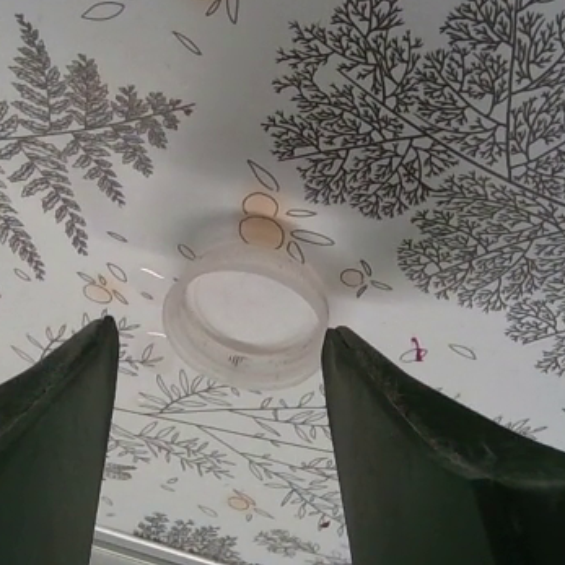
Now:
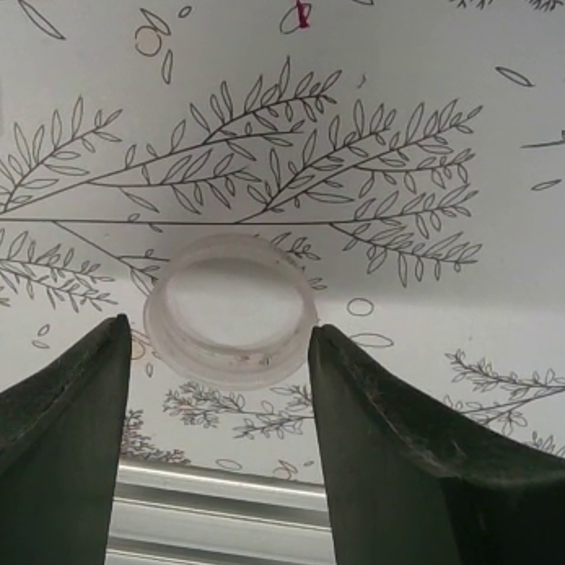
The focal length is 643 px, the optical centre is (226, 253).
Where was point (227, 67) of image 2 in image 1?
hidden
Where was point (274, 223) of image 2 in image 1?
hidden
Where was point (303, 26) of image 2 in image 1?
[418, 361]
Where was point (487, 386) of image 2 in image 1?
out of view
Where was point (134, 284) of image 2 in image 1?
[250, 469]
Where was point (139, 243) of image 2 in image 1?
[260, 449]
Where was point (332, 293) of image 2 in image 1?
hidden
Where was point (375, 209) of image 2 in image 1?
hidden
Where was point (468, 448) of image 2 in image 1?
on the gripper
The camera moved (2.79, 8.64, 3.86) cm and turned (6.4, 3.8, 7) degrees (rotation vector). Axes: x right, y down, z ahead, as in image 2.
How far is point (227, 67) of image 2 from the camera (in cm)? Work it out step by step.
In image 1: hidden, so can't triangulate
Estimated depth ≈ 13.3 cm
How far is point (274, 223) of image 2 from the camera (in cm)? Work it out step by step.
In image 1: hidden, so can't triangulate
Estimated depth ≈ 15.2 cm
